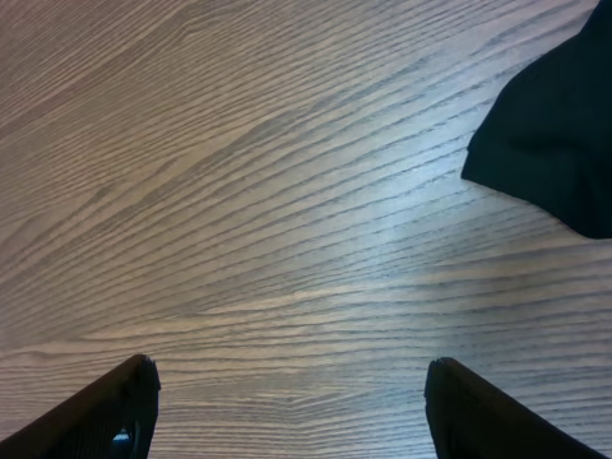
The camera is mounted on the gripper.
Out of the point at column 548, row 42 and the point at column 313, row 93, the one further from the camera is the point at column 313, row 93.
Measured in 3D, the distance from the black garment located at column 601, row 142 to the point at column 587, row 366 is 12 cm.
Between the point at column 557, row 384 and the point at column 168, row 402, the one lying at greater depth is the point at column 168, row 402.
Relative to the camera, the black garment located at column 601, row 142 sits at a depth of 21 cm.
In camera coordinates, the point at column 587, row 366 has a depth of 23 cm.
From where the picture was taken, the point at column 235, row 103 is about 29 cm away.
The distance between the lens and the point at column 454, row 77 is 24 cm.
